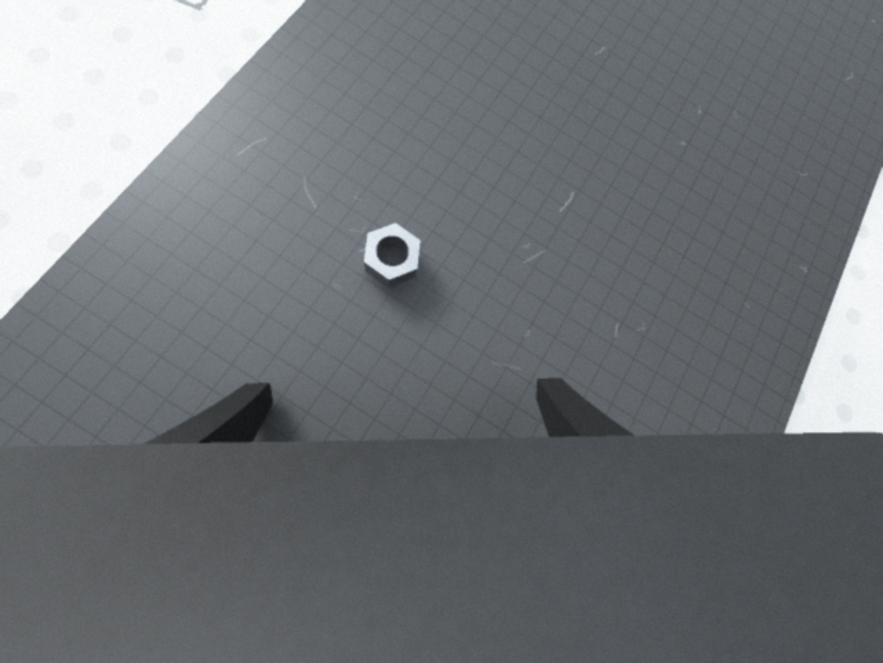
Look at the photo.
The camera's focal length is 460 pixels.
1. To get the tool pointing straight at the nut, which way do I go and by how much (metres)?
The offset is 0.004 meters left and 0.038 meters up.
2. What left/right and up/down correction puts the surface at (482,261) dead ahead of the jaws (metres)?
0.025 meters right and 0.030 meters up in the tool frame.
3. How far above or below the gripper's pointing line does the surface at (11,82) sit in the in-hand camera (metres)?
A correction of 0.085 meters up.
4. Estimate the distance between the fingertips and the surface at (207,227). Give it in metres.
Estimated at 0.080 meters.
5. Relative to my fingertips, how far to the side is the surface at (11,82) (metres)?
Looks like 0.125 meters left.
